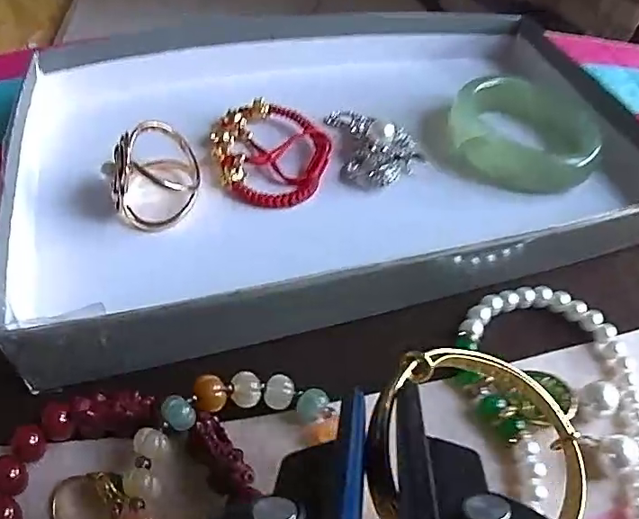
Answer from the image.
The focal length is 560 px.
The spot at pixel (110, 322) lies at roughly 0.14 metres from the camera.
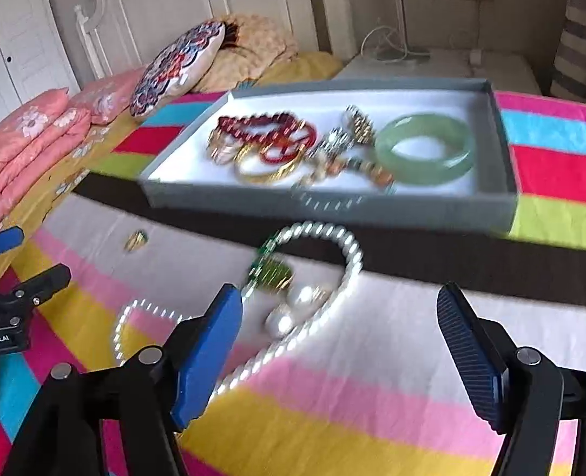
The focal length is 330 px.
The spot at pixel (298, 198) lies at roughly 0.21 metres from the camera.
